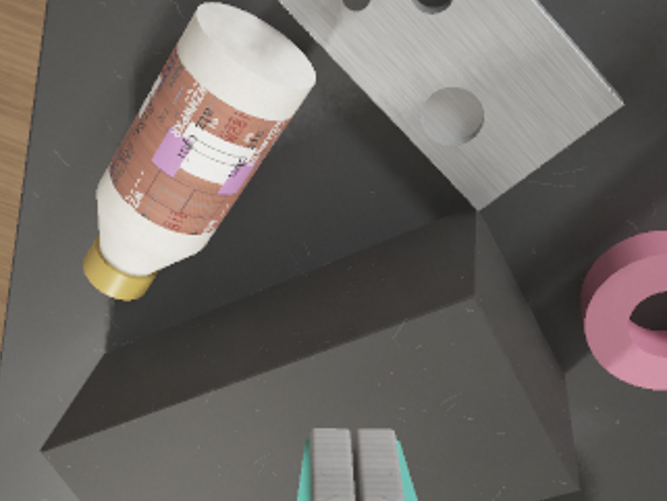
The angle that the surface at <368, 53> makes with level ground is 0 degrees.
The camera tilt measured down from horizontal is 59 degrees.
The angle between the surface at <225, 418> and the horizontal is 0 degrees.
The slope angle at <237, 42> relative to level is 90 degrees.
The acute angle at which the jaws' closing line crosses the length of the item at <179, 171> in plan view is 59 degrees.
